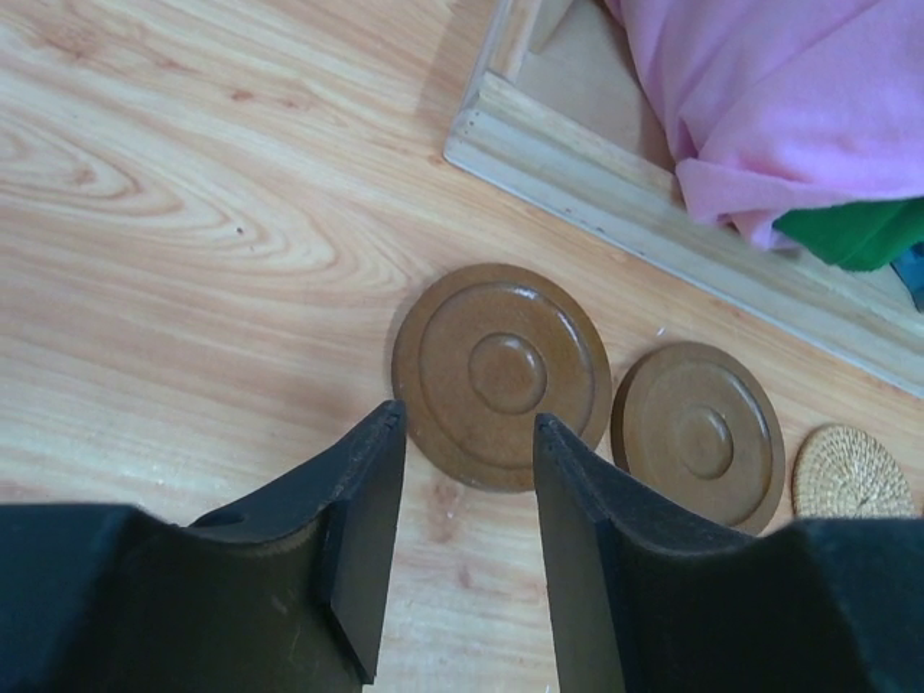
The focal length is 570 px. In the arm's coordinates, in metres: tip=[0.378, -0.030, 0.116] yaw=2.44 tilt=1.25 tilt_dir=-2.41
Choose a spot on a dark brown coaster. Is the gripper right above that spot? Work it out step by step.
Dark brown coaster: at (698, 433)
Where the gripper would land: (381, 471)
Gap right in the picture ~ 0.169 m
Gap up in the picture ~ 0.031 m
Picture right, in the arm's axes = (cos(yaw), sin(yaw)) = (cos(2.44), sin(2.44)) = (-0.764, 0.645)
Picture up, in the arm's axes = (-sin(yaw), cos(yaw)) = (-0.645, -0.764)
Move = gap right * picture right + gap up * picture up = 0.169 * (-0.764, 0.645) + 0.031 * (-0.645, -0.764) = (-0.149, 0.085) m
Goal = tip + move = (0.378, -0.030) + (-0.149, 0.085) = (0.229, 0.055) m
Distance to move = sqrt((-0.149)**2 + 0.085**2) = 0.172 m
Lined up (within 0.02 m)? 0.172 >= 0.02, so no
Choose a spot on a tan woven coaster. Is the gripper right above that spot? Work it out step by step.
Tan woven coaster: at (848, 477)
Where the gripper would land: (381, 471)
Gap right in the picture ~ 0.282 m
Gap up in the picture ~ 0.016 m
Picture right, in the arm's axes = (cos(yaw), sin(yaw)) = (cos(2.44), sin(2.44)) = (-0.764, 0.645)
Picture up, in the arm's axes = (-sin(yaw), cos(yaw)) = (-0.645, -0.764)
Move = gap right * picture right + gap up * picture up = 0.282 * (-0.764, 0.645) + 0.016 * (-0.645, -0.764) = (-0.226, 0.170) m
Goal = tip + move = (0.378, -0.030) + (-0.226, 0.170) = (0.152, 0.140) m
Distance to move = sqrt((-0.226)**2 + 0.170**2) = 0.283 m
Lined up (within 0.02 m)? 0.283 >= 0.02, so no
